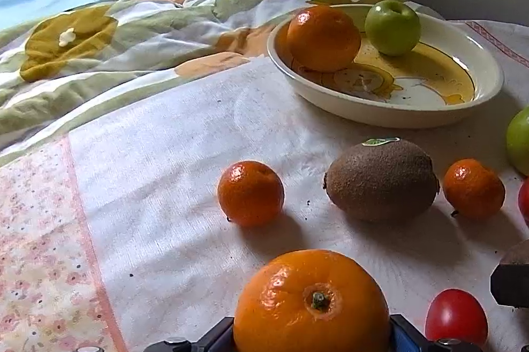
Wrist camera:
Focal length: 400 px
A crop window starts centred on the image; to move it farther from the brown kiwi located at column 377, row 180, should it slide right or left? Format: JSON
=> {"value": "left"}
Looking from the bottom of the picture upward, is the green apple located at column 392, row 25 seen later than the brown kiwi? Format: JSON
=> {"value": "yes"}
